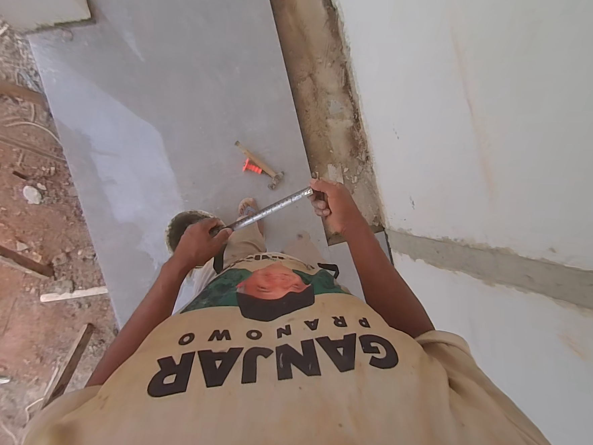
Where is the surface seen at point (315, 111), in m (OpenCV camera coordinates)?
(0.111, -0.663, 1.520)

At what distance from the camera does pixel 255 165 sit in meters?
1.416

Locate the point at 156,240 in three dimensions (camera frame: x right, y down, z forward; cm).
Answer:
(-74.9, 9.4, 136.1)

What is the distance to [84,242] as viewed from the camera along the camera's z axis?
1.565m

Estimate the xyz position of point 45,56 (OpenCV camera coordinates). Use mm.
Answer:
(-1242, -821, 1260)

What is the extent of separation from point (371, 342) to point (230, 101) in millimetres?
1484

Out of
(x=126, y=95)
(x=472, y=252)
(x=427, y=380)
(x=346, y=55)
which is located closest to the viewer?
(x=427, y=380)

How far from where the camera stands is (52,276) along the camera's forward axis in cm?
155.8

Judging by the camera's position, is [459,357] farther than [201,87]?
No

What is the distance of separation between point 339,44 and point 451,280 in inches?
56.70

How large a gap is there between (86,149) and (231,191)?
0.728 metres

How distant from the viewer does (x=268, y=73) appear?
1396 millimetres

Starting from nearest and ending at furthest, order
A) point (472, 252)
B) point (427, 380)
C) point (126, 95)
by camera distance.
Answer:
point (427, 380) < point (472, 252) < point (126, 95)

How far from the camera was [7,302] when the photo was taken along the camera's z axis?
5.112 feet

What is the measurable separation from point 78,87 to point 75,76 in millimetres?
53

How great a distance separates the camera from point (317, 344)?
8.95 inches

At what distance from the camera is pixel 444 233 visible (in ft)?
3.423

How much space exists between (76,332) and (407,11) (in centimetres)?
250.8

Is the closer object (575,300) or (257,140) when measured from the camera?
(575,300)

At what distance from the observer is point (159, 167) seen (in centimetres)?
136.7

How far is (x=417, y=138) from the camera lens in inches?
43.34

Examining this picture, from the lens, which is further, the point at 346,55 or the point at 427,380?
the point at 346,55

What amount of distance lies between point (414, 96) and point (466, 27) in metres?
0.279
